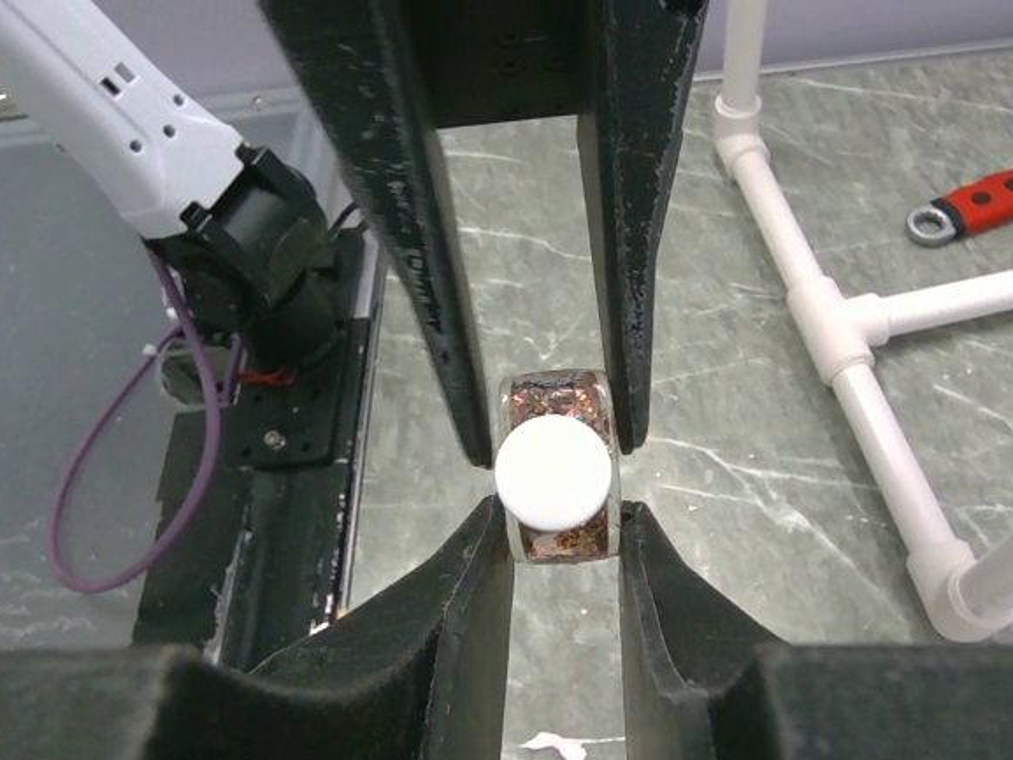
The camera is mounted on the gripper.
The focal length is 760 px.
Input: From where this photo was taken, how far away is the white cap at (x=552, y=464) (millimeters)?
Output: 103 millimeters.
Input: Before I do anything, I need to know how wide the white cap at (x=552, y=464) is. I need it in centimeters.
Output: 1.6 centimeters.
